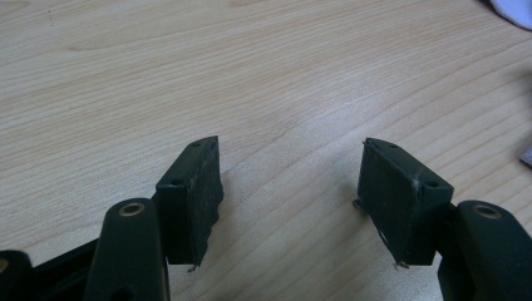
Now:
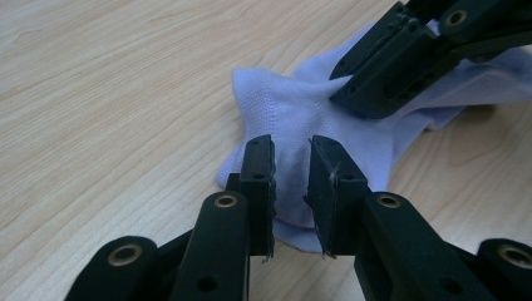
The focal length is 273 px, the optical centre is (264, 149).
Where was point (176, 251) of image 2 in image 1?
on the gripper
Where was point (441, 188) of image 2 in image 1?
out of view
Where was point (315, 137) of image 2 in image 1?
on the gripper
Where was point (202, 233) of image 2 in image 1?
on the gripper
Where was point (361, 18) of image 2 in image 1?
out of view
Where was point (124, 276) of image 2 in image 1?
on the gripper
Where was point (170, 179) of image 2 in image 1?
[455, 142]
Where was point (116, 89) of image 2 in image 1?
[364, 23]
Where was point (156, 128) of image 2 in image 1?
[423, 79]
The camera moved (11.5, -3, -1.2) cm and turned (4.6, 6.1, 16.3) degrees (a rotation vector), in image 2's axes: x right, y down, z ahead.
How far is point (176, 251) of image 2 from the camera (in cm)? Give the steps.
Match in image 1: it moves with the camera, so can't triangulate
Depth ≈ 6.2 cm
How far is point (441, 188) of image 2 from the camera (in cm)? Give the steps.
Match in image 1: out of view, so can't triangulate
Depth ≈ 12.9 cm
